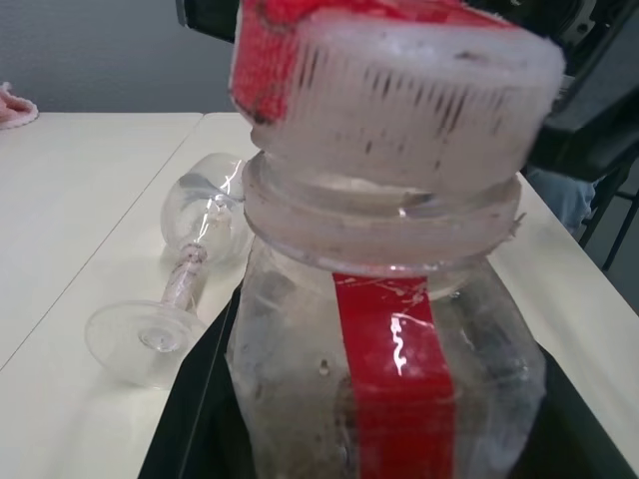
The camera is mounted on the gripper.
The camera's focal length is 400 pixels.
more distant: pixel x=141, y=205 or pixel x=332, y=53	pixel x=141, y=205
distance between pixel x=332, y=53 and pixel x=563, y=268	0.309 m
Euclidean pixel x=120, y=270–pixel x=626, y=358	0.356 m
pixel x=120, y=270 depth estimate	0.309 m
pixel x=563, y=268 to pixel x=621, y=439 depth separation	0.105 m
estimated depth of pixel x=626, y=358	0.238 m
pixel x=108, y=409 observed depth	0.216 m
